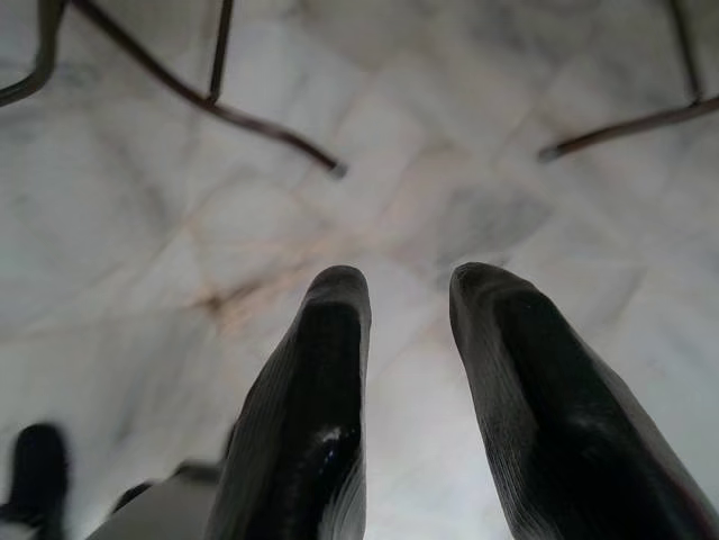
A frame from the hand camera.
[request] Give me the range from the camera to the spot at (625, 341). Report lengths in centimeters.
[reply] ~78.0 cm
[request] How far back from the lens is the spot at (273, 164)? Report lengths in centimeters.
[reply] ~80.9 cm
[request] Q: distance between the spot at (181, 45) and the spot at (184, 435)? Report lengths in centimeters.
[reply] ~71.8 cm
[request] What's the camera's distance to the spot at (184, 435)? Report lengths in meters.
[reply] ~0.641 m
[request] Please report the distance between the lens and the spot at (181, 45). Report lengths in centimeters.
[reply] ~87.7 cm
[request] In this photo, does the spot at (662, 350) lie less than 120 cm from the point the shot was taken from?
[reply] Yes
